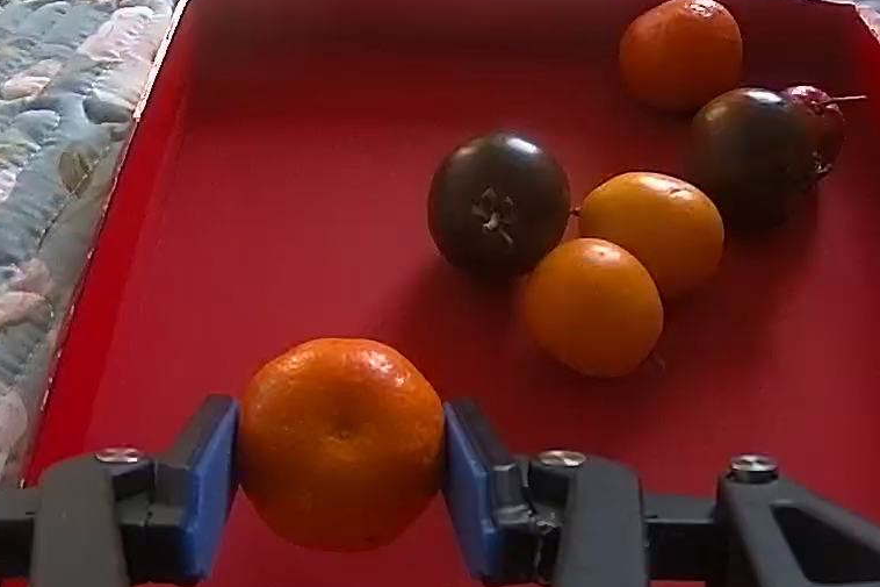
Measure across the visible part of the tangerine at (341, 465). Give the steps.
Actual size: about 3.6 cm
Endpoints: (341, 337), (341, 551)
Size in the image = 551 - 337 = 214 px
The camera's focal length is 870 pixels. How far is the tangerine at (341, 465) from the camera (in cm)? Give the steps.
Depth = focal length * actual size / size in the image = 870 * 3.6 / 214 = 14.6 cm
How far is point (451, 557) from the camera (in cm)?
17.0
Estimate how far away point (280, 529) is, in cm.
13.9
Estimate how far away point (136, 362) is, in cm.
20.2
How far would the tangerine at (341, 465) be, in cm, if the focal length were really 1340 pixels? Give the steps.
Depth = focal length * actual size / size in the image = 1340 * 3.6 / 214 = 22.5 cm
